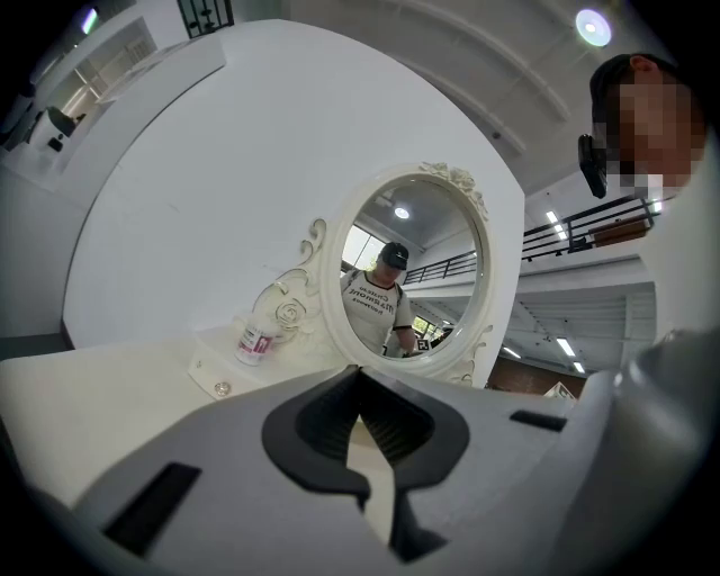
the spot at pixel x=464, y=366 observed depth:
42 centimeters
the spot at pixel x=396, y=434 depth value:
7 centimeters
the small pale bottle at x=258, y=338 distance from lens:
23 centimeters
